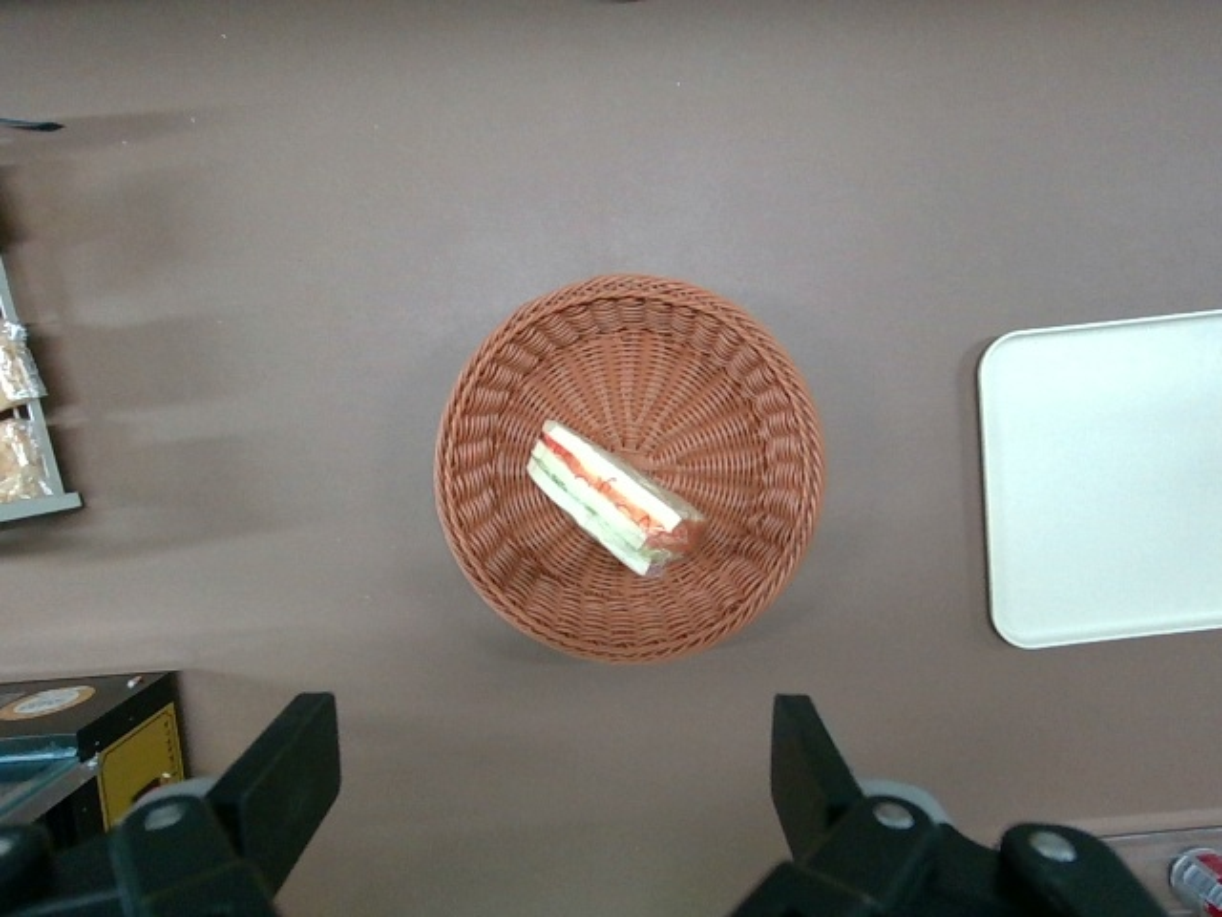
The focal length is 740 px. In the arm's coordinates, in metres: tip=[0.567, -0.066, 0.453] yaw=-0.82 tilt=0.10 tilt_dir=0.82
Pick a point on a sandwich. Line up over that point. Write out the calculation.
Sandwich: pixel (611, 501)
Where the gripper would land: (599, 509)
Error right in the image: about 0.008 m
Error up in the image: about 0.006 m
Image right, in the arm's axes = (cos(yaw), sin(yaw)) = (cos(-0.82), sin(-0.82)) = (0.682, -0.731)
Image up, in the arm's axes = (-sin(yaw), cos(yaw)) = (0.731, 0.682)
Move = error right * image right + error up * image up = 0.008 * (0.682, -0.731) + 0.006 * (0.731, 0.682) = (0.010, -0.002) m
Target = tip + move = (0.567, -0.066) + (0.010, -0.002) = (0.577, -0.068) m
Length of the move = sqrt(0.010^2 + (-0.002)^2) = 0.010 m
Lined up to begin with (within 0.02 m)? 0.010 < 0.02, so yes
